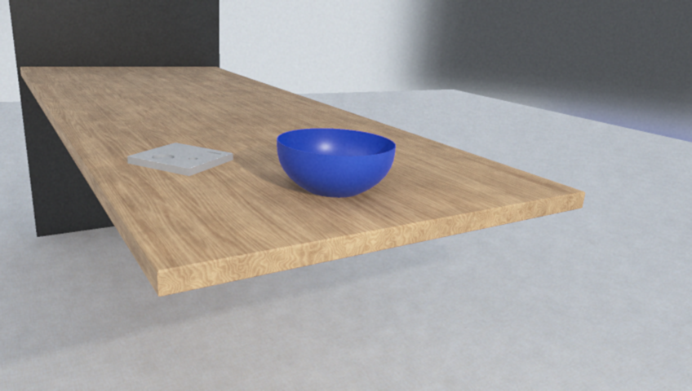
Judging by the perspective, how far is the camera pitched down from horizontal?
18°
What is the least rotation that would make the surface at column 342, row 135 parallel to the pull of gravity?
3°
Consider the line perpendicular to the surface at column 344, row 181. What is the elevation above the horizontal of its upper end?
27°
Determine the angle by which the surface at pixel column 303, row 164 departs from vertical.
8°
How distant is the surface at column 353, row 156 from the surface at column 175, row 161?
31.6 cm
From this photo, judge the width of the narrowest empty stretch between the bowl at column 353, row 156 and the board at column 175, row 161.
13.3 cm
